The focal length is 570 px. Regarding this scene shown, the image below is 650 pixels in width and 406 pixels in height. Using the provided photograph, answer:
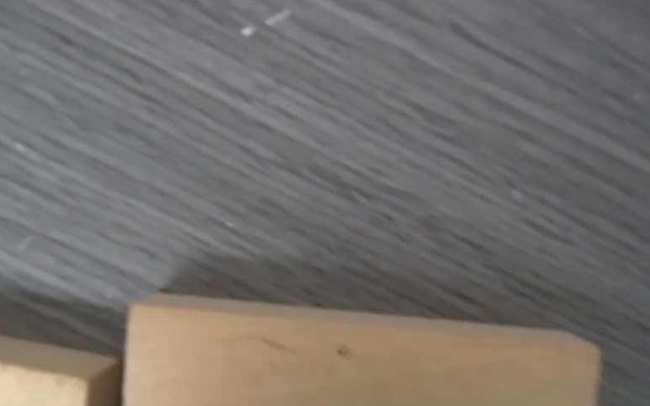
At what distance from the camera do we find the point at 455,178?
0.326 feet

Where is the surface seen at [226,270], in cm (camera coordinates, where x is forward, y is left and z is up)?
(10.2, 1.7, -1.2)

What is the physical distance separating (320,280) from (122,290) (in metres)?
0.035

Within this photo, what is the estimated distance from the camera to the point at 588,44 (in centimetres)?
9.8

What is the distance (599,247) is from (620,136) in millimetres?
19

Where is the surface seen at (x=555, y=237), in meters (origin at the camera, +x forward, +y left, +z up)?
(0.098, -0.041, -0.006)

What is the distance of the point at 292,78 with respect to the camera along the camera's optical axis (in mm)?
101

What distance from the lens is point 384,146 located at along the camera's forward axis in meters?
0.100

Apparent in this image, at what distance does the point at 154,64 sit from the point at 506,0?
0.201 ft

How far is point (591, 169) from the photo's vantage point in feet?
0.321

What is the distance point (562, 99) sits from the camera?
9.8 cm

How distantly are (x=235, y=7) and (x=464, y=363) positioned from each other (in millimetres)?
68

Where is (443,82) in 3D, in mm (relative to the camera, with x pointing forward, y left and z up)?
(100, -21, 19)

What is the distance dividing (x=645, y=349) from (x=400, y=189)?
0.169ft

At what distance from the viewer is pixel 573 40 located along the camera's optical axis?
0.099 metres

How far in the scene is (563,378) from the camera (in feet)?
0.274

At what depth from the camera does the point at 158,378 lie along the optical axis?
0.087 meters

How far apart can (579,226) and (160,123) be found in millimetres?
75
